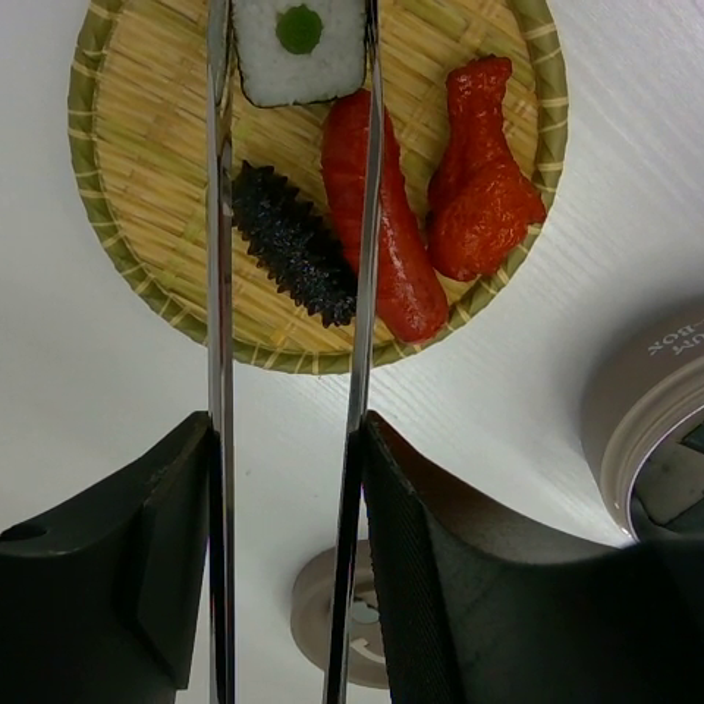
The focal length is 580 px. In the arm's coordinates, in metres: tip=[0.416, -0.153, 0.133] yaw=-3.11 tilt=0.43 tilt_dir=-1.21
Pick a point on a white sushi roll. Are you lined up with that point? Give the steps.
White sushi roll: pixel (301, 50)
Spot straight below the gripper: (318, 303)
Gap right in the picture ≈ -0.006 m
Gap up in the picture ≈ 0.088 m
Picture right, in the arm's axes = (cos(yaw), sin(yaw)) = (cos(-3.11), sin(-3.11)) = (-1.000, -0.032)
Picture up, in the arm's axes = (-sin(yaw), cos(yaw)) = (0.032, -1.000)
Move = gap right * picture right + gap up * picture up = -0.006 * (-1.000, -0.032) + 0.088 * (0.032, -1.000) = (0.009, -0.088) m
Goal = tip + move = (0.416, -0.153) + (0.009, -0.088) = (0.425, -0.241) m
Length of the move = sqrt(0.009^2 + (-0.088)^2) = 0.088 m
Lined up (within 0.02 m)? 0.088 >= 0.02, so no
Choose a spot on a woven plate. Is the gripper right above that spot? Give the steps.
Woven plate: pixel (148, 132)
Spot straight below the gripper: (318, 303)
Gap right in the picture ≈ -0.067 m
Gap up in the picture ≈ 0.061 m
Picture right, in the arm's axes = (cos(yaw), sin(yaw)) = (cos(-3.11), sin(-3.11)) = (-1.000, -0.032)
Picture up, in the arm's axes = (-sin(yaw), cos(yaw)) = (0.032, -1.000)
Move = gap right * picture right + gap up * picture up = -0.067 * (-1.000, -0.032) + 0.061 * (0.032, -1.000) = (0.069, -0.059) m
Goal = tip + move = (0.416, -0.153) + (0.069, -0.059) = (0.485, -0.212) m
Length of the move = sqrt(0.069^2 + (-0.059)^2) = 0.091 m
Lined up (within 0.02 m)? 0.091 >= 0.02, so no
